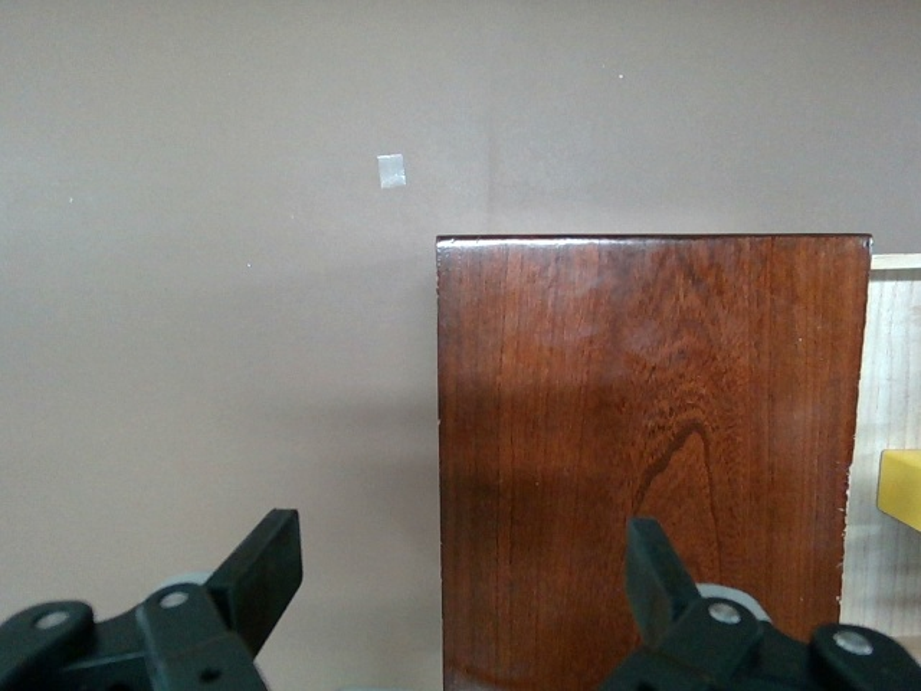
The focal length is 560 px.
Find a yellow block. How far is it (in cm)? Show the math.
Position in the image: (900, 467)
Endpoints: (899, 451), (899, 518)
Size in the image = 518 - 451 = 67 px
True size ≈ 5.0 cm
Distance from the camera = focal length * true size / size in the image = 560 * 5.0 / 67 = 41.8 cm
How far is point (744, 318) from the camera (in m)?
0.33
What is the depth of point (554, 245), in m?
0.33
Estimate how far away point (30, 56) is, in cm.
51.6
